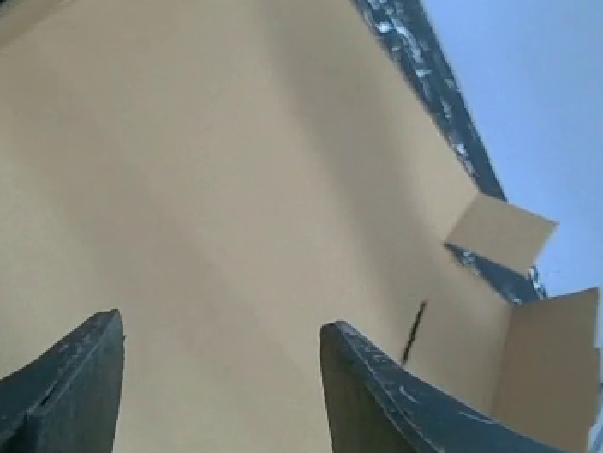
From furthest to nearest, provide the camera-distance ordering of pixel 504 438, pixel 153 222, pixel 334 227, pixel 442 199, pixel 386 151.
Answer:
1. pixel 442 199
2. pixel 386 151
3. pixel 334 227
4. pixel 153 222
5. pixel 504 438

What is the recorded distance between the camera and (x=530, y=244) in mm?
487

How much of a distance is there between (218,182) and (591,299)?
10.47 inches

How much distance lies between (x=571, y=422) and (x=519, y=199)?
316 millimetres

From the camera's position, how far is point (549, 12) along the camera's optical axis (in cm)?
61.8

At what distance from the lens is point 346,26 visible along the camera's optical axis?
48.7 cm

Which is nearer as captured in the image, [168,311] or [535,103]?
[168,311]

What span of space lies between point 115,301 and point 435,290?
25.3cm

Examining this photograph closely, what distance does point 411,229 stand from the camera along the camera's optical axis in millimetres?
456

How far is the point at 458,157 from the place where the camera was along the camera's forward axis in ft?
1.842

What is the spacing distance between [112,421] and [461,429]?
0.240ft

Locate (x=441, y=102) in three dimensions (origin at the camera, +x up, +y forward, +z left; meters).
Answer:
(0.103, 0.572, -0.114)

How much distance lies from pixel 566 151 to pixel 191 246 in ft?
1.469

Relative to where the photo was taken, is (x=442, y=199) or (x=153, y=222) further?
(x=442, y=199)

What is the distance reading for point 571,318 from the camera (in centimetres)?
44.7

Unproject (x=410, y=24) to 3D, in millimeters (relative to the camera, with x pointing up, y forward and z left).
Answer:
(170, 581, -90)

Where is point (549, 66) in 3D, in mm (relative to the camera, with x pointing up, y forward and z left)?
(143, 625, -220)

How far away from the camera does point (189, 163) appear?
31.5 centimetres

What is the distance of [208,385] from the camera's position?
27.6 centimetres

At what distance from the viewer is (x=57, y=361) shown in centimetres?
10.8

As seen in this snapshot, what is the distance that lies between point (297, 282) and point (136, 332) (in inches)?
4.28

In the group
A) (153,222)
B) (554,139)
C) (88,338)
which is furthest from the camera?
(554,139)

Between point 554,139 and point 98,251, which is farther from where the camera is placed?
point 554,139
